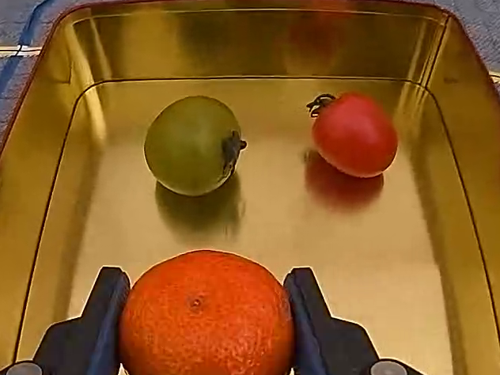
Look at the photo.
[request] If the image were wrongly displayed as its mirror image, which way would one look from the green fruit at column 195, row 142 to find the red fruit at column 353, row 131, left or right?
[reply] left
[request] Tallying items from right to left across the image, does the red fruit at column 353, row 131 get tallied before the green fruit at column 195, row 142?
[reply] yes
